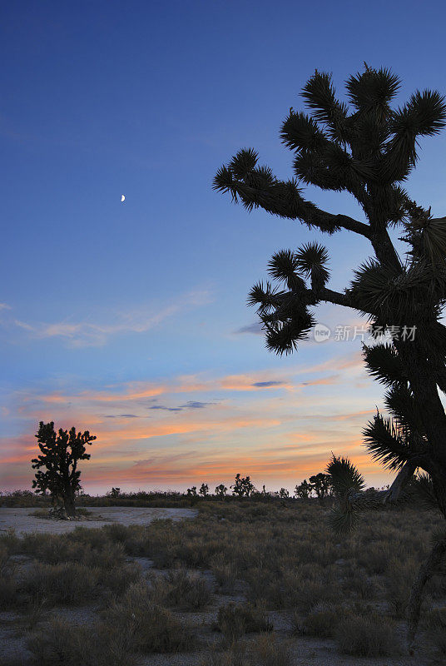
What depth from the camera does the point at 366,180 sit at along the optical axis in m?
7.44

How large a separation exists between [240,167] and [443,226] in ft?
13.9

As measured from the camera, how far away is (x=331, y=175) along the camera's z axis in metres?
7.71

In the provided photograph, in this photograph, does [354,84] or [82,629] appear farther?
[354,84]

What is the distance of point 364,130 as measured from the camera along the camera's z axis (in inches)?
304

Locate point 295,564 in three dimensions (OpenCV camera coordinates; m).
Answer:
(1.86, 5.90, 12.08)

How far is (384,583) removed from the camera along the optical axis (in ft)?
35.5

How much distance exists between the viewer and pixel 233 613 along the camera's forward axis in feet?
24.4

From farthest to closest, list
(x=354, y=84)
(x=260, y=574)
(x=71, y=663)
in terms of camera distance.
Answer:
1. (x=260, y=574)
2. (x=354, y=84)
3. (x=71, y=663)

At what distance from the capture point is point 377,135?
761cm

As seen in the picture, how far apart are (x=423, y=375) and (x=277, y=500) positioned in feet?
116

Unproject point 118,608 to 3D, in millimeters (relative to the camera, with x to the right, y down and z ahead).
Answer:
(-1579, 4158, 7152)

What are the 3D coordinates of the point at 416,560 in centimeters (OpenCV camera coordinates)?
(489, 576, 1197)

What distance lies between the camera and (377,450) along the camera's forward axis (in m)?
6.57

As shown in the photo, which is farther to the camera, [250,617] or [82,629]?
[250,617]

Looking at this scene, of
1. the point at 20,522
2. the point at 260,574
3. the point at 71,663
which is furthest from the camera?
the point at 20,522

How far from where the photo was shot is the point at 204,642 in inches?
264

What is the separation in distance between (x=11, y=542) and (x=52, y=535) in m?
1.39

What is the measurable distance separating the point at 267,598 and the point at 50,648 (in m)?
4.52

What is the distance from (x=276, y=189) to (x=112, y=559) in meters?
9.28

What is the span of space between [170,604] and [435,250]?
7.61m

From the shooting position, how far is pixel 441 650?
642 centimetres
